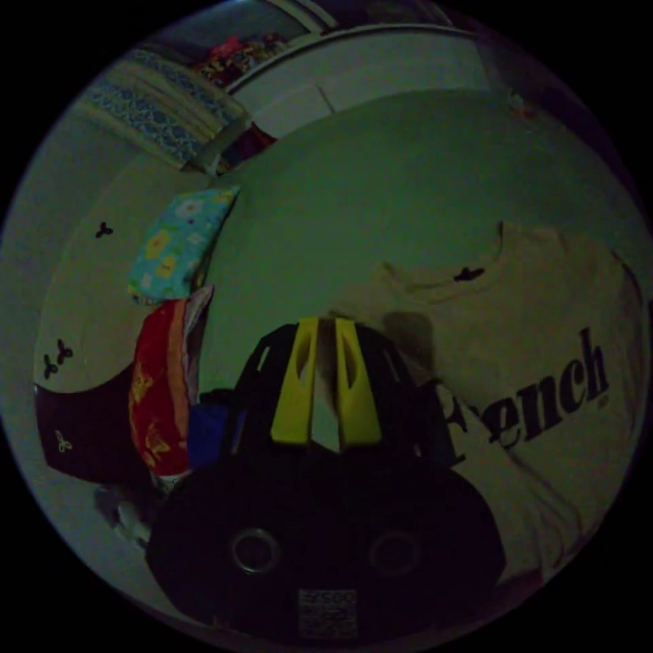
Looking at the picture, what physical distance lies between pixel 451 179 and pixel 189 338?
2.735 feet

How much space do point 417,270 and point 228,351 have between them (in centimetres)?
49.0

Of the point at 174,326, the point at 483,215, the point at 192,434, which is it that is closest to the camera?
the point at 483,215

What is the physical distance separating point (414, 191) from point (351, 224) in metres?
0.167

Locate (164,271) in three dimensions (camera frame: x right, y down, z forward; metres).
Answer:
(-0.612, -0.229, 0.529)

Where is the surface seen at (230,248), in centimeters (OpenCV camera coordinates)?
(-36.5, -30.7, 60.4)

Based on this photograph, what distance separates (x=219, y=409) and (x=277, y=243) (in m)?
0.438

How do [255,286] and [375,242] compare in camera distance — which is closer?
[375,242]

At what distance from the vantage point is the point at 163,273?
526 mm

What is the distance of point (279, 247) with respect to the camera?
471 mm

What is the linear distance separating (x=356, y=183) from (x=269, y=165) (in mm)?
613

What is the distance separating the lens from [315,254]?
1.329 feet

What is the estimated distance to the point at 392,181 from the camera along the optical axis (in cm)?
36.3

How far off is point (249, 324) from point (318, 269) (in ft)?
0.725

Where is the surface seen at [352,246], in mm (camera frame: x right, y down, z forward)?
(44, -176, 367)

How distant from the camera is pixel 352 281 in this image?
34.9cm

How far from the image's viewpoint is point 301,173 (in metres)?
0.534

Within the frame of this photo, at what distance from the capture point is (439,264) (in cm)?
28.3

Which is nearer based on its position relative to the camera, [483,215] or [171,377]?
[483,215]

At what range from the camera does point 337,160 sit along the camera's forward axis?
1.562 ft

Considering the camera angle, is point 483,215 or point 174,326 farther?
point 174,326

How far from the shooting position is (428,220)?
0.306 m

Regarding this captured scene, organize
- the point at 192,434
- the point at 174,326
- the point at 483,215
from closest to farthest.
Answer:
the point at 483,215 → the point at 192,434 → the point at 174,326
